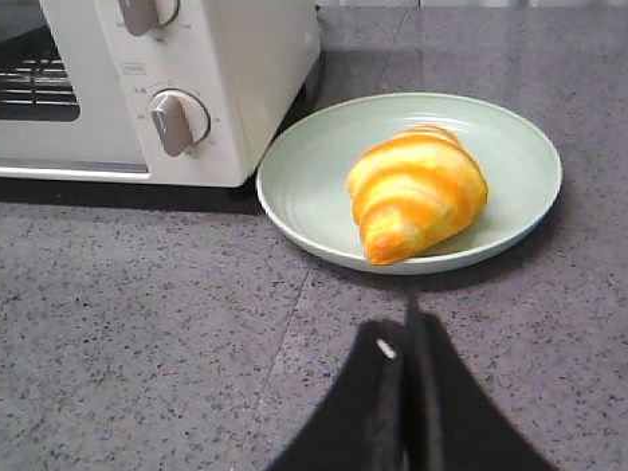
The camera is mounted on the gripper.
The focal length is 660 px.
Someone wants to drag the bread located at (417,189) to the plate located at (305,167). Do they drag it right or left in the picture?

left

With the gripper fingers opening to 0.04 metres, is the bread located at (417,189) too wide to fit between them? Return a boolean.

true

